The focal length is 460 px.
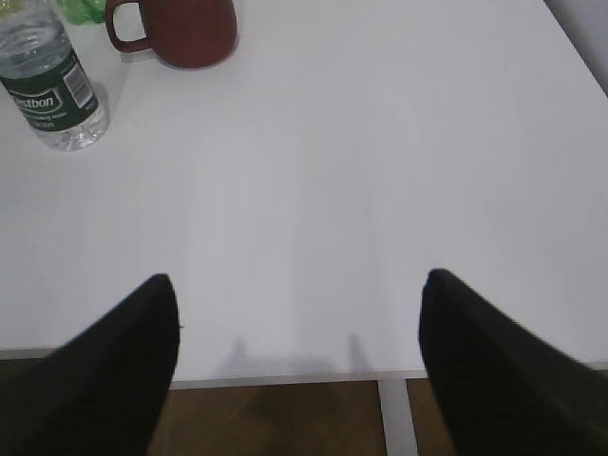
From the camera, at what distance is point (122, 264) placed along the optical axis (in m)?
0.33

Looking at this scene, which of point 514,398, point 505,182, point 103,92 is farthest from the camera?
point 103,92

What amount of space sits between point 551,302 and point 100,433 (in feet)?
0.95

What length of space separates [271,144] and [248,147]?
1.9 centimetres

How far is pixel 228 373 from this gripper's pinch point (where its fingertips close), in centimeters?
18.1

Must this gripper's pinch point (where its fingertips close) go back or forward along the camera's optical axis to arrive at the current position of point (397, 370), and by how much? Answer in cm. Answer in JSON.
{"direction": "forward", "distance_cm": 15.6}

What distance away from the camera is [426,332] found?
0.377ft

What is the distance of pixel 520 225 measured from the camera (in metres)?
0.33

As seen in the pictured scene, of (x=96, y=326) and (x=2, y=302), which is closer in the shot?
(x=96, y=326)

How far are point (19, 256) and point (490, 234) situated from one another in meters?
0.34

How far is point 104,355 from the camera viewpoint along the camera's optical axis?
0.08m

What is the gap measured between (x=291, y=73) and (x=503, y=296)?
0.27m

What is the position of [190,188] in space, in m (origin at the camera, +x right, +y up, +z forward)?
(-0.090, 0.017, 0.365)

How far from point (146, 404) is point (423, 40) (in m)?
0.44

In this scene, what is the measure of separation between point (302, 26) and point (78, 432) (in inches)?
18.31

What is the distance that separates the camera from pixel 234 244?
33.3cm

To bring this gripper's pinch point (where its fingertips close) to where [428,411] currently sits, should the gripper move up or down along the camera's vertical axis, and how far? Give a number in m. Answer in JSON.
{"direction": "down", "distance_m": 0.089}

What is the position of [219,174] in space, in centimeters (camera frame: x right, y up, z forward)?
(-6.9, 2.9, 37.1)

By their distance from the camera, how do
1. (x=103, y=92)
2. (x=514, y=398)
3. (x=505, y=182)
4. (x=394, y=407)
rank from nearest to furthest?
(x=514, y=398) < (x=394, y=407) < (x=505, y=182) < (x=103, y=92)

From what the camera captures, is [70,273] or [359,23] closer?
[70,273]

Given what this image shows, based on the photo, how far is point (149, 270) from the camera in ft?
1.07

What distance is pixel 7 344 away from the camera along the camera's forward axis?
0.981 ft

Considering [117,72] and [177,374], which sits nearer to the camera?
[177,374]

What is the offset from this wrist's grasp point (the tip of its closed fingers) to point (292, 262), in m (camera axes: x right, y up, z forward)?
(-0.008, -0.011, 0.201)

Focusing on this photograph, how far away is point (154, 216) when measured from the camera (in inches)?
13.83

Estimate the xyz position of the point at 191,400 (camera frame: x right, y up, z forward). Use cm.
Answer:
(-6.7, -11.2, 27.6)

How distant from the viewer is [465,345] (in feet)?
0.30
